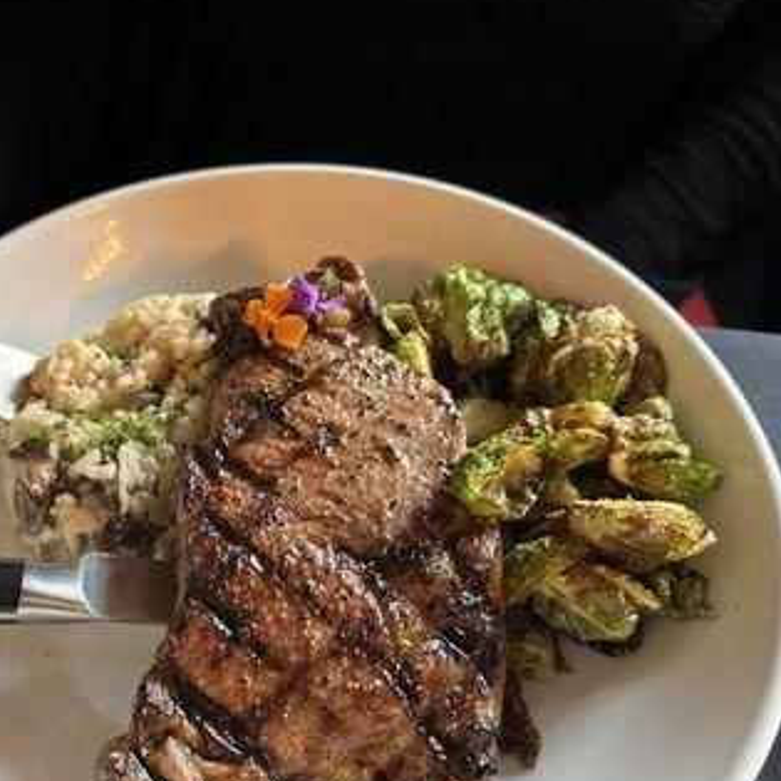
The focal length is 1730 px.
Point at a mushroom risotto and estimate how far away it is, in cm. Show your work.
Pixel: (110, 430)
Edge pixels: (43, 556), (189, 293)
Apparent size = √((189 − 43)² + (556 − 293)²) = 301 px
Actual size ≈ 9.0 cm
Depth = focal length × actual size ÷ apparent size = 1730 × 9.0 ÷ 301 = 51.7 cm
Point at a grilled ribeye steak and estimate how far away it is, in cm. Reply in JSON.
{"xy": [318, 618], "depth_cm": 45.3}
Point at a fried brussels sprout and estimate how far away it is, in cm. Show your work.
Pixel: (638, 531)
Edge pixels: (566, 521), (712, 541)
Apparent size = √((712 − 566)² + (541 − 521)²) = 147 px
Actual size ≈ 4.0 cm
Depth = focal length × actual size ÷ apparent size = 1730 × 4.0 ÷ 147 = 47.1 cm
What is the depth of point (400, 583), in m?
0.46
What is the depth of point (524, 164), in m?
0.69
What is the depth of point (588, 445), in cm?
48.7
